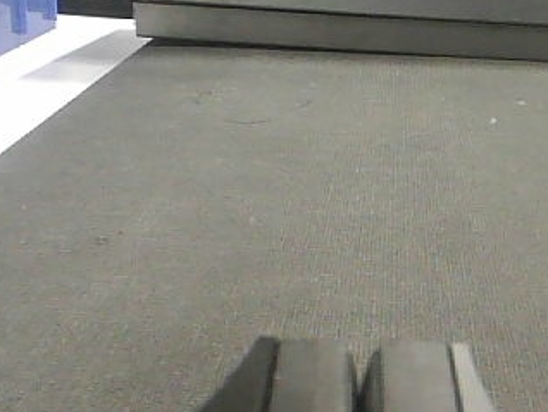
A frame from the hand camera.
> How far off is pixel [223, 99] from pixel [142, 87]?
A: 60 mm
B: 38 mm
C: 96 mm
C
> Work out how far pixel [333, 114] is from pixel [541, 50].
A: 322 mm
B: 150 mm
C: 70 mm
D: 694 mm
A
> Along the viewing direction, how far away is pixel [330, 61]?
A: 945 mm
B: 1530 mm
A
